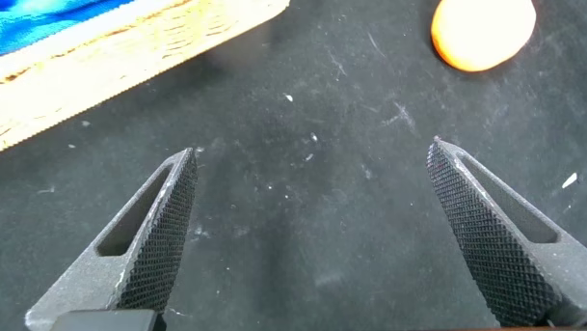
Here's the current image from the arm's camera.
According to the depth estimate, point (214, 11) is 8.0 in from the camera.
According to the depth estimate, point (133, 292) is 2.8 in from the camera.
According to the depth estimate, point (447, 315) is 9.0 in from the camera.
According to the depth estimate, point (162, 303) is 3.4 in from the camera.
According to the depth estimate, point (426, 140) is 10.2 in from the camera.
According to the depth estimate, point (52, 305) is 2.5 in from the camera.
